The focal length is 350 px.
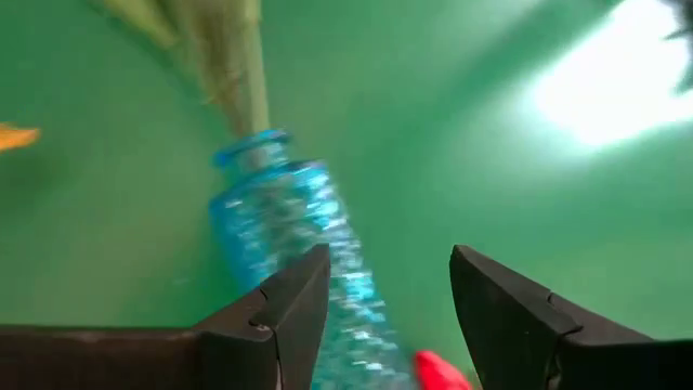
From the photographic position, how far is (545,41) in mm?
304

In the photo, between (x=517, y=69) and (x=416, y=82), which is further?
(x=517, y=69)

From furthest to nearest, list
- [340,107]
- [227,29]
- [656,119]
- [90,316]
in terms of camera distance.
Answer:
[656,119], [340,107], [227,29], [90,316]

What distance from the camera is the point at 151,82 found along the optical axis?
172mm

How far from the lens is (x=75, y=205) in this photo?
0.152m

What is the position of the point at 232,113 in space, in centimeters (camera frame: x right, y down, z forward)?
(-6.2, -4.5, 18.4)

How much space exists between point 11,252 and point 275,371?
146 millimetres

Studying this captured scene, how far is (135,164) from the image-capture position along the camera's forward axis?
0.163 meters

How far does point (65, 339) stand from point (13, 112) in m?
0.166

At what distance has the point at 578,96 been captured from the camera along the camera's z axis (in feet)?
1.020

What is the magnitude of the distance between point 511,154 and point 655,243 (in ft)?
0.624

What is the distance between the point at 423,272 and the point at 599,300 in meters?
0.172

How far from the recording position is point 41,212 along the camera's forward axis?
0.147 metres

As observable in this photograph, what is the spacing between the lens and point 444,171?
23.6 centimetres

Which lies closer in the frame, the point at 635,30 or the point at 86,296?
the point at 86,296

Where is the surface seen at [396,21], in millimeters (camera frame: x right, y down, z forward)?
(32, -123, 240)

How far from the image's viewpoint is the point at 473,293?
85 mm

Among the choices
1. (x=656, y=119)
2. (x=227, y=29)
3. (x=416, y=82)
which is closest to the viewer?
(x=227, y=29)

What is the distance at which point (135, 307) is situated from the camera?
15.5cm

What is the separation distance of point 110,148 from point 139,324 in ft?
0.265

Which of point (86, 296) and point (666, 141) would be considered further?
point (666, 141)

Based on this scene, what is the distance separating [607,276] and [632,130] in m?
0.153

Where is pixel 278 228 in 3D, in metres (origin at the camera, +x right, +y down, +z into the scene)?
(-0.031, 0.012, 0.150)
